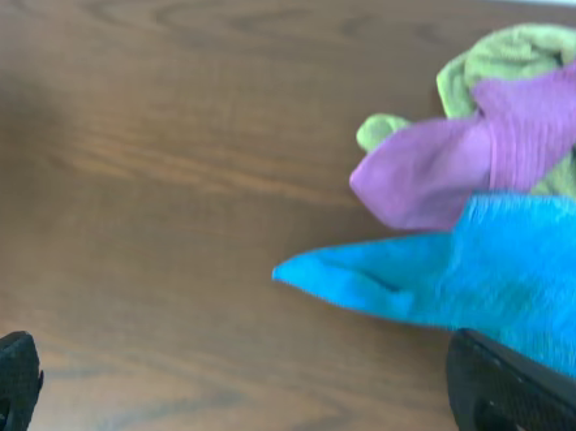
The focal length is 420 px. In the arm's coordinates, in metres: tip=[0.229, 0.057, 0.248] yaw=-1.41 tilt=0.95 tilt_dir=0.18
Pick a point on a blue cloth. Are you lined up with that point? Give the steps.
Blue cloth: pixel (533, 276)
Going straight down, the gripper lands at: (248, 424)
Offset right in the image ≈ 0.235 m
Offset up in the image ≈ 0.108 m
Image right, in the arm's axes = (cos(yaw), sin(yaw)) = (cos(-1.41), sin(-1.41)) = (0.160, -0.987)
Image up, in the arm's axes = (-sin(yaw), cos(yaw)) = (0.987, 0.160)
Move = offset right × image right + offset up × image up = 0.235 × (0.160, -0.987) + 0.108 × (0.987, 0.160) = (0.144, -0.215) m
Goal = tip + move = (0.229, 0.057) + (0.144, -0.215) = (0.373, -0.158) m
Length of the move = √(0.144² + (-0.215)²) = 0.259 m
Lined up (within 0.02 m)? 0.259 ≥ 0.02, so no
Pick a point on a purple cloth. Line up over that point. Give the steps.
Purple cloth: pixel (443, 159)
Going straight down, the gripper lands at: (248, 424)
Offset right in the image ≈ 0.173 m
Offset up in the image ≈ 0.205 m
Image right, in the arm's axes = (cos(yaw), sin(yaw)) = (cos(-1.41), sin(-1.41)) = (0.160, -0.987)
Image up, in the arm's axes = (-sin(yaw), cos(yaw)) = (0.987, 0.160)
Move = offset right × image right + offset up × image up = 0.173 × (0.160, -0.987) + 0.205 × (0.987, 0.160) = (0.230, -0.138) m
Goal = tip + move = (0.229, 0.057) + (0.230, -0.138) = (0.459, -0.081) m
Length of the move = √(0.230² + (-0.138)²) = 0.268 m
Lined up before the move (within 0.02 m)? 0.268 ≥ 0.02, so no
